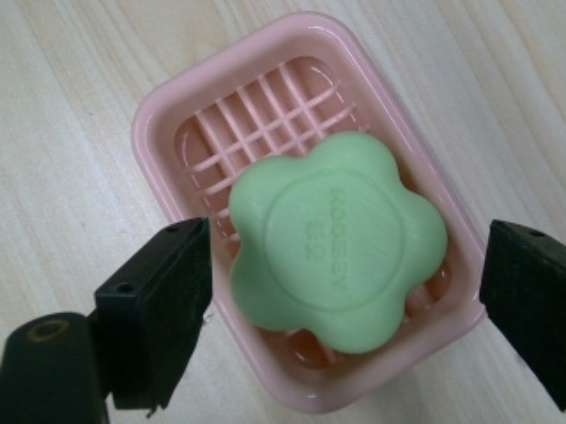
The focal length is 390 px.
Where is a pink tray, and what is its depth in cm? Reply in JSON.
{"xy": [289, 89], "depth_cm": 14.6}
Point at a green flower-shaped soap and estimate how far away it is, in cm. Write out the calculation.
Position in the image: (344, 237)
Edges: (336, 135), (341, 350)
Size in the image = √((341 - 336)² + (350 - 135)²) = 215 px
True size ≈ 6.1 cm
Depth = focal length · true size / size in the image = 390 · 6.1 / 215 = 11.1 cm
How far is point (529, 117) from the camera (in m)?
0.159
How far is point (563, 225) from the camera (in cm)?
15.7
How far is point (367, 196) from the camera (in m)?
0.107
